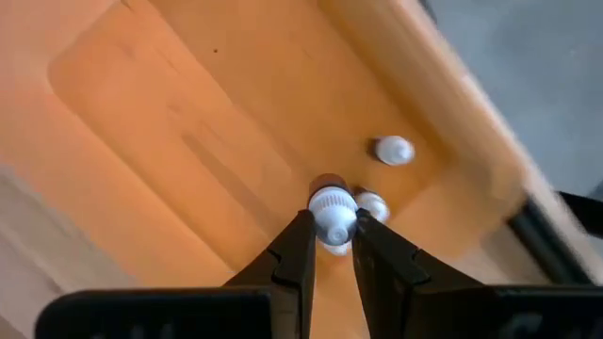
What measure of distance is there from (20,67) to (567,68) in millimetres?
1415

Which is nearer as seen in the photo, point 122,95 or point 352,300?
point 122,95

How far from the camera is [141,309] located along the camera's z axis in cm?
3.5

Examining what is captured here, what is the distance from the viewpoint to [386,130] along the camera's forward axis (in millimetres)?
216

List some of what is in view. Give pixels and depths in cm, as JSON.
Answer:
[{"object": "small bottle", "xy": [332, 215], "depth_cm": 10.3}]

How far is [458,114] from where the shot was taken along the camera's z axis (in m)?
0.172

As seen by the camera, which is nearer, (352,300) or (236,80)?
(236,80)

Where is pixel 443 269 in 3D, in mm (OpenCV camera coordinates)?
(29, 21, 63)

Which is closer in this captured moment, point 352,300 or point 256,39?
point 256,39

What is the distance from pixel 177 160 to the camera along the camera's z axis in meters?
0.209

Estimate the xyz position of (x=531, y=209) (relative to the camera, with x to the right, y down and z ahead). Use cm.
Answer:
(16.1, 2.9, 21.6)

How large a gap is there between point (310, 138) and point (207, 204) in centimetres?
8.6

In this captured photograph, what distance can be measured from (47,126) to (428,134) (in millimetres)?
260

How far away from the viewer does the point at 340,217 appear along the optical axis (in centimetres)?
10.2

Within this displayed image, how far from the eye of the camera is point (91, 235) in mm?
214

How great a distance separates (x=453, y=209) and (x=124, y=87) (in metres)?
0.248

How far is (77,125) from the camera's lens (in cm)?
20.2

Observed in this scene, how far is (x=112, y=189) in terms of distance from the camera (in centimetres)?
21.1
